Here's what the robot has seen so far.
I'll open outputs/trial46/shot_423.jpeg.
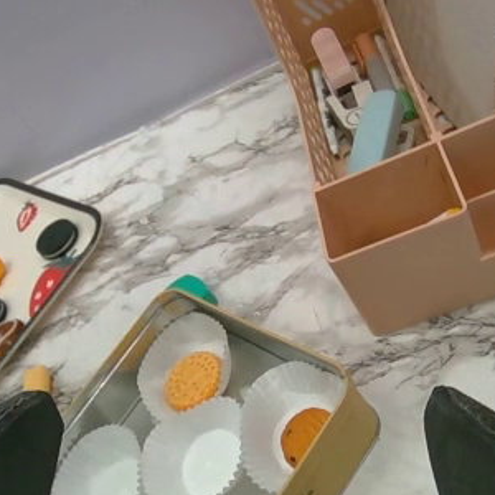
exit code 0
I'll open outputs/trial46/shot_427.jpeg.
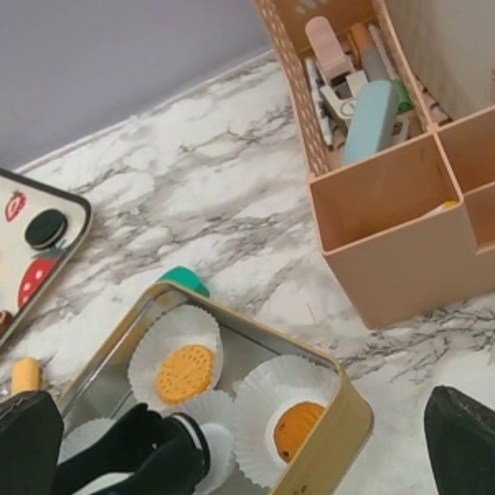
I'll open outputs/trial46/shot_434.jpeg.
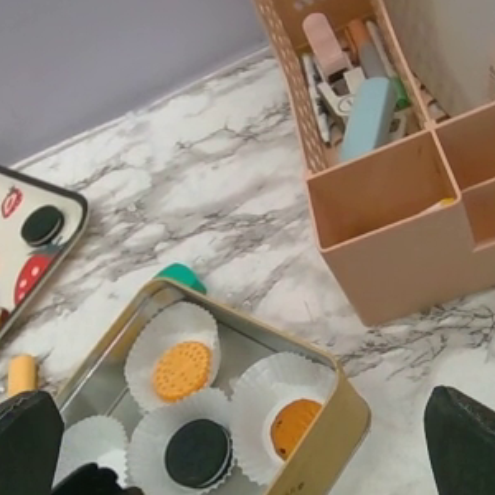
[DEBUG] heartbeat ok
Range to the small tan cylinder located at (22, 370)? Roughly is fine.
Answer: 21 inches
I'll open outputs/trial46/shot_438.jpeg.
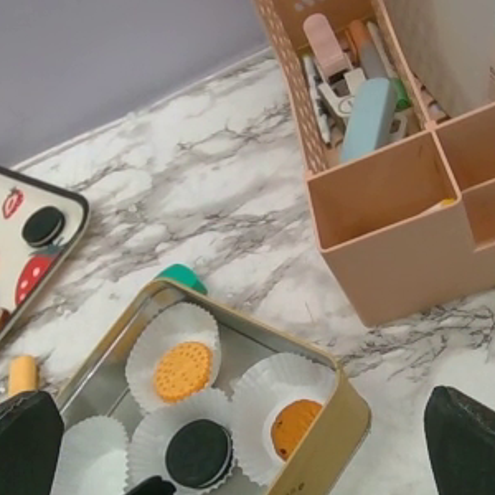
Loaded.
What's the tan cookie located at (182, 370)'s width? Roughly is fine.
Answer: 2 inches
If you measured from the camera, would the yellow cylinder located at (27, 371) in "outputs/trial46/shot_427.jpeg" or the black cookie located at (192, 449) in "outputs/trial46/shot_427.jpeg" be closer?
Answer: The black cookie
